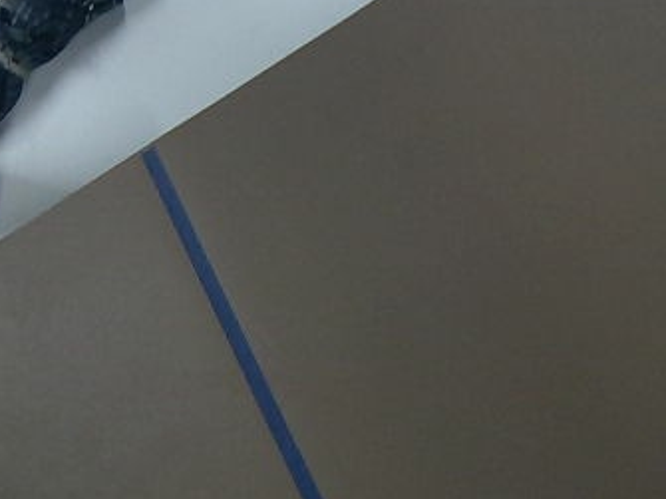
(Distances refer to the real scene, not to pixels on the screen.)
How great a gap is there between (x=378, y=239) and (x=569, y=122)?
0.404 feet

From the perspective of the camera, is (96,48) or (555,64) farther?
(96,48)

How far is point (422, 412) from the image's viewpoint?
1.591 ft

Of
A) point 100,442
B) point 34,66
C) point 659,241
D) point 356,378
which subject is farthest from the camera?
point 34,66

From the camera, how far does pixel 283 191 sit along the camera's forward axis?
54.3 centimetres

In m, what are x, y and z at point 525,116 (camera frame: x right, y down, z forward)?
(0.106, -0.074, 0.502)

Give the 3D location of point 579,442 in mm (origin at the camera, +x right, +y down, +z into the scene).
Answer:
(123, 97, 453)

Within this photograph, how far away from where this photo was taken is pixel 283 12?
0.691 metres

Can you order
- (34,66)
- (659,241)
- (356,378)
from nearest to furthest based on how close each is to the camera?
1. (659,241)
2. (356,378)
3. (34,66)

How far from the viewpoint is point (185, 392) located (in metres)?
0.536

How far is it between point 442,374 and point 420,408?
0.021 meters

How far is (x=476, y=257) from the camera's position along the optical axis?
494 mm

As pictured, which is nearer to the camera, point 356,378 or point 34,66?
point 356,378

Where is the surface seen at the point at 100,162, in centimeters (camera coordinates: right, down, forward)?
(-17.1, -6.5, 71.4)

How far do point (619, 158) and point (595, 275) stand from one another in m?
0.065

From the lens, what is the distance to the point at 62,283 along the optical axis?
1.905 feet

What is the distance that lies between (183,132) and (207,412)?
17.0 centimetres

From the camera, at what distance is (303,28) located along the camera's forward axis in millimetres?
681

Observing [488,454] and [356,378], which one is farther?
[356,378]

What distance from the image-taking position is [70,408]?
1.835 feet

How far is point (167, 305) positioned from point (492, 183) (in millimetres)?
201

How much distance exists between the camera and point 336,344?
510 mm

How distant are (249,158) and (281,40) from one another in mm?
163
